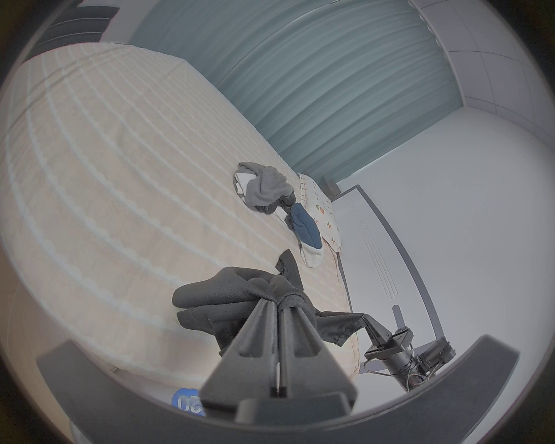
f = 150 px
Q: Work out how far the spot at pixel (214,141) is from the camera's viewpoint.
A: 52.6 centimeters
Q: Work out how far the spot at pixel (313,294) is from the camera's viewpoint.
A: 56.0 centimeters
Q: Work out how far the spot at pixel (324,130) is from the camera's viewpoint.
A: 135.9 centimeters
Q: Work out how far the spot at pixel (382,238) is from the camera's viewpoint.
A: 89.1 centimeters
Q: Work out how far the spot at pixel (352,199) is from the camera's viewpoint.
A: 132.7 centimeters
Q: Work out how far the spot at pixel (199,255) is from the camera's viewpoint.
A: 28.4 centimeters
